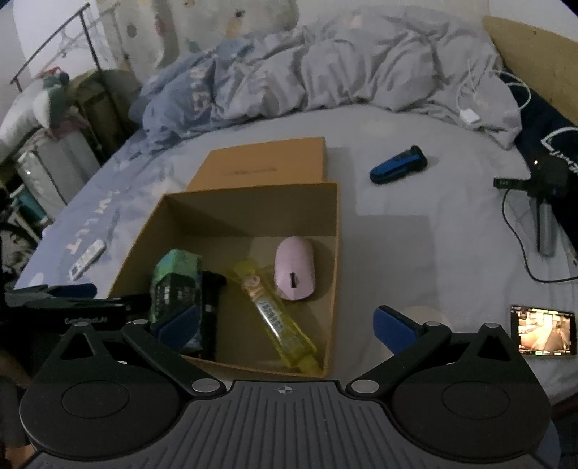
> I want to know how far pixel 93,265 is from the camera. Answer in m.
0.533
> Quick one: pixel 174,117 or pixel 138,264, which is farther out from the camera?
pixel 174,117
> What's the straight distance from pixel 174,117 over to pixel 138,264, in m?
0.735
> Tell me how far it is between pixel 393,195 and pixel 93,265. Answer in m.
0.696
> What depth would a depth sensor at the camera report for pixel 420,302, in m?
0.342
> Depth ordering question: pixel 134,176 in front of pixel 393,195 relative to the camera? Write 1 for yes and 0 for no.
0
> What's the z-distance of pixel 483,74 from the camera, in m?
0.630
